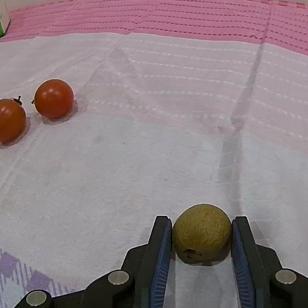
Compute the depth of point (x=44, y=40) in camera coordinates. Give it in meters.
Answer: ~0.325 m
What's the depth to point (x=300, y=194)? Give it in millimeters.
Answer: ~131 mm
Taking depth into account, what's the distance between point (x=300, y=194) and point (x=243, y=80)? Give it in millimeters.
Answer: ~106 mm
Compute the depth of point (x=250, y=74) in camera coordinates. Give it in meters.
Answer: ~0.206 m
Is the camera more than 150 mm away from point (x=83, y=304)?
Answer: Nope
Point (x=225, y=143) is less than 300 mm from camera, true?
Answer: Yep
